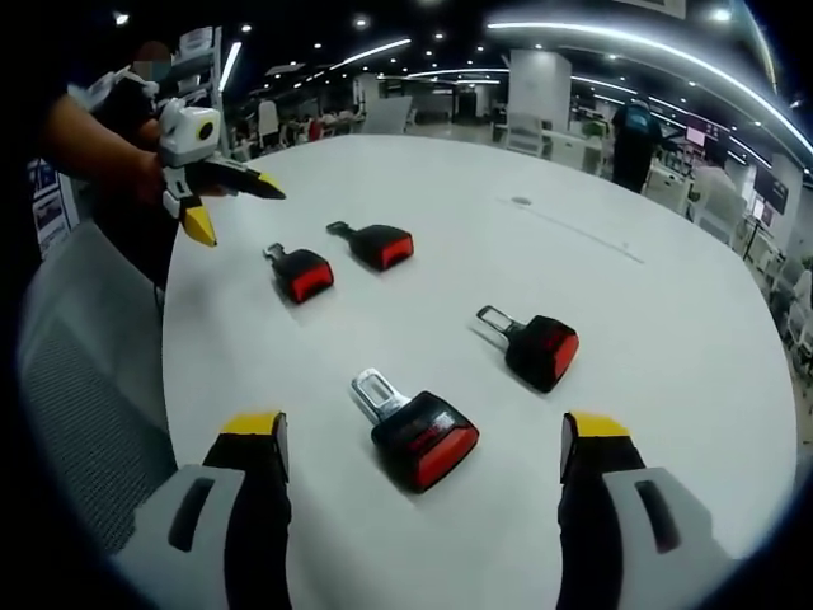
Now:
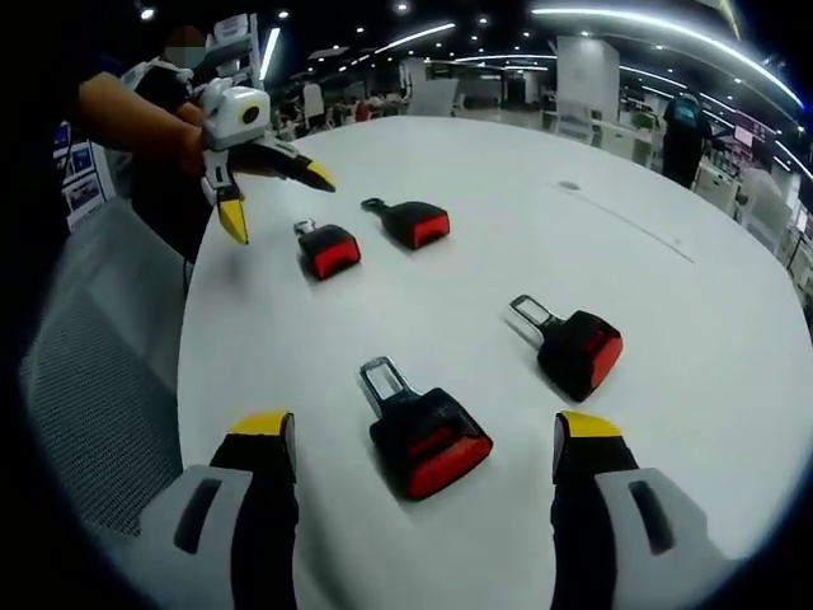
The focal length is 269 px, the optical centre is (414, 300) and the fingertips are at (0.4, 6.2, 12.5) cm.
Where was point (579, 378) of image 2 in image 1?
[544, 372]
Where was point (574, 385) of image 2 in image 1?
[540, 379]
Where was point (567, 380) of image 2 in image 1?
[533, 375]
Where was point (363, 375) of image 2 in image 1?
[355, 387]
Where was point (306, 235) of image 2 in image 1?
[278, 260]
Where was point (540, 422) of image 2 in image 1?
[517, 413]
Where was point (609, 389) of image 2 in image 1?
[570, 380]
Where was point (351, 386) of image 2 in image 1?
[344, 399]
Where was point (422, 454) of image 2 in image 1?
[420, 449]
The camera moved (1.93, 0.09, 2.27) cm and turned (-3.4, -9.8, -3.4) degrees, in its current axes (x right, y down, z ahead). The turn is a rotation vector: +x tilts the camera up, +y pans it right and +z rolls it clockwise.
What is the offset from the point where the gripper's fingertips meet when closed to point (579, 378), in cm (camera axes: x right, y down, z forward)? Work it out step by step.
In image 1: (544, 372)
Lens distortion: too large to triangulate
Depth by eye ≈ 14.0 cm
Right of the camera ≈ 10.3 cm
Down from the camera ≈ 4.9 cm
From the fingertips = (right, down, depth) − fingertips = (10.3, 4.9, 14.0) − (0.4, 6.2, 12.5) = (9.9, -1.3, 1.5) cm
Between the fingers? no
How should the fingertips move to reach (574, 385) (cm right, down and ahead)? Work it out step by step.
In image 1: (540, 379)
Lens distortion: too large to triangulate
Depth by eye ≈ 14.5 cm
Right of the camera ≈ 10.4 cm
Down from the camera ≈ 5.5 cm
From the fingertips = (right, down, depth) − fingertips = (10.4, 5.5, 14.5) − (0.4, 6.2, 12.5) = (10.0, -0.7, 2.0) cm
Between the fingers? no
